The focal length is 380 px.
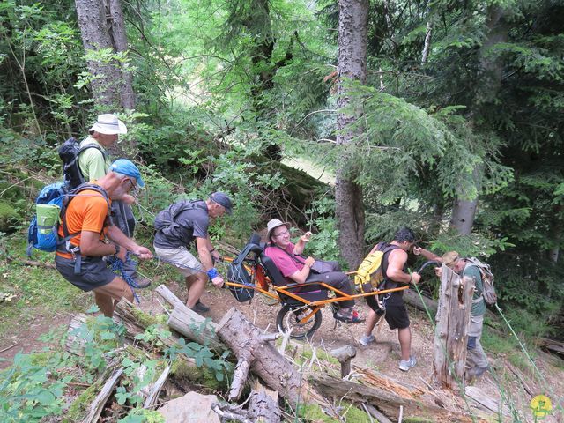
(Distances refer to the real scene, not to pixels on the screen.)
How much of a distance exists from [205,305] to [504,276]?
609cm

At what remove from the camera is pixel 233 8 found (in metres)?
9.88

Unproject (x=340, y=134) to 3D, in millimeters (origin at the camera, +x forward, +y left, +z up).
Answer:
(6465, -996, 1311)

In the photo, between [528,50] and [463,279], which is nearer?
[463,279]

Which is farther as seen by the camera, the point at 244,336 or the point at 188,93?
the point at 188,93

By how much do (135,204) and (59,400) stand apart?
5.14 meters

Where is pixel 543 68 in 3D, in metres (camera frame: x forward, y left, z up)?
(5.47, -3.76, 2.06)

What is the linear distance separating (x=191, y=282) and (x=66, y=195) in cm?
242

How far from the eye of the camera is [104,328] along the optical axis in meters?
2.89

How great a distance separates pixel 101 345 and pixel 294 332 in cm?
345

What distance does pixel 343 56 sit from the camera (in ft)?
23.0

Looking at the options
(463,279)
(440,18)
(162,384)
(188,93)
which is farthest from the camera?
(188,93)

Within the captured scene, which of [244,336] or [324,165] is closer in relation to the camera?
[244,336]

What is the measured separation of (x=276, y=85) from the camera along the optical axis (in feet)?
32.3

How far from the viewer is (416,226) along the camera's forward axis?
7473 millimetres

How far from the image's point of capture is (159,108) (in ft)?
32.2

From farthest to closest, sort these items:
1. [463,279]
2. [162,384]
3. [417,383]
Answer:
[417,383] → [463,279] → [162,384]

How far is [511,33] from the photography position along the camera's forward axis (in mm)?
7066

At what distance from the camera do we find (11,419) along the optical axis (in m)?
2.12

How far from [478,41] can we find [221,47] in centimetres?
689

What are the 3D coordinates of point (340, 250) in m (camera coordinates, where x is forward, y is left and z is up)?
(8.05, -1.24, -0.83)

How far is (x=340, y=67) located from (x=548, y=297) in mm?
6224

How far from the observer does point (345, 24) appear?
6.89 metres
